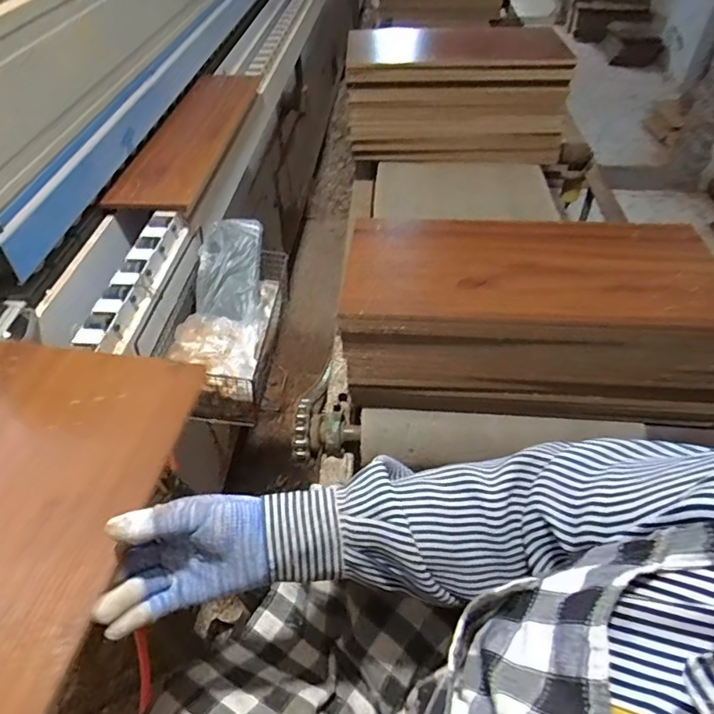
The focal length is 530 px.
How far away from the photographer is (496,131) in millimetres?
1365

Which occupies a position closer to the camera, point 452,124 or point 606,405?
point 606,405

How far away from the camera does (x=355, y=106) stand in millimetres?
1311

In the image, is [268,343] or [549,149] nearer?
[268,343]

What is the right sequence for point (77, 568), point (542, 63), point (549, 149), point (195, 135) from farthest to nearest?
point (549, 149)
point (542, 63)
point (195, 135)
point (77, 568)

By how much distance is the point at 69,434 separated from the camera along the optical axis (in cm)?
46.6

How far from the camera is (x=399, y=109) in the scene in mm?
1315

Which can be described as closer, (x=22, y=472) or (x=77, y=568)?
(x=77, y=568)

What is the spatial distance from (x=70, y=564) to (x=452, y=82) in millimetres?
1298

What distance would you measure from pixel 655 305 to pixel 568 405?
0.172m

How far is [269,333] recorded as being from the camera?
2.424 feet

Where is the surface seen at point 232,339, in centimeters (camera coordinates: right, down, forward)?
(-16.2, -2.3, 68.3)

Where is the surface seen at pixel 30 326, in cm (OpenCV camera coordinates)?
(-36.3, -3.4, 58.5)

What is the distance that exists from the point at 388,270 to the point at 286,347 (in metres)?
1.217

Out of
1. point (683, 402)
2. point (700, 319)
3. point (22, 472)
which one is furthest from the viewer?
point (683, 402)

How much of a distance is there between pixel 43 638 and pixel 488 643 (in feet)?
0.949

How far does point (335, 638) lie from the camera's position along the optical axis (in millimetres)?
557

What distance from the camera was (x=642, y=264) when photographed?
0.737 m

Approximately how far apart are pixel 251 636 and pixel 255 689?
0.265 feet

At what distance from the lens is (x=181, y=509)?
38.4 cm

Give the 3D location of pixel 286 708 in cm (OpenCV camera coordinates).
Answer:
(-6.5, 32.8, 49.2)

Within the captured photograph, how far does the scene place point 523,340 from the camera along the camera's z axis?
26.20 inches

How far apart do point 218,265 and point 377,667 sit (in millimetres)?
548
